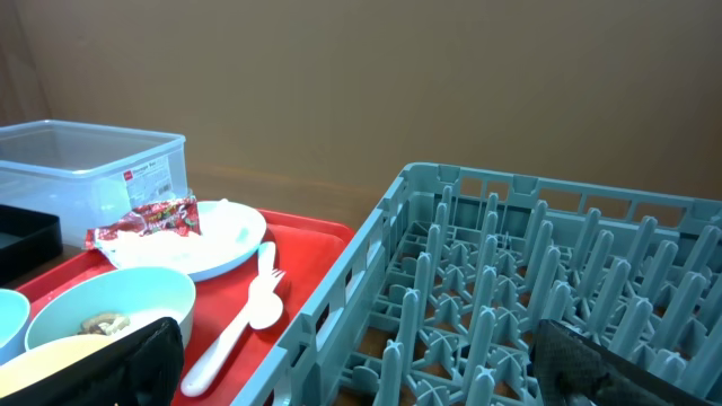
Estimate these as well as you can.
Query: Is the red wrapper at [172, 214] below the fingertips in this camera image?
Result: No.
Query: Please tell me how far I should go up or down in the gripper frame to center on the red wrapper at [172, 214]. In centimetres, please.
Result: 12.7 centimetres down.
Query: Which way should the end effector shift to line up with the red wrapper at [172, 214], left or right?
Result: Left.
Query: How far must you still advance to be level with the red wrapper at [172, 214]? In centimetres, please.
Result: 32.4 centimetres.
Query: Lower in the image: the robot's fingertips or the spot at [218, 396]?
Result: The spot at [218, 396].
